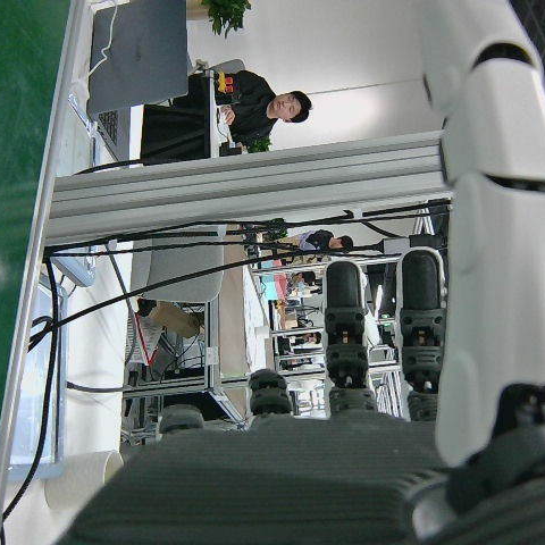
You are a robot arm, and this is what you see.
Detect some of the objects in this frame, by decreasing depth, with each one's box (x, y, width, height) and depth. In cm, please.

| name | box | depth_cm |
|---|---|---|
| gray laptop | [94, 108, 37, 53] | 126.4 |
| gray laptop | [86, 0, 102, 120] | 115.4 |
| white cylinder | [44, 451, 80, 59] | 81.0 |

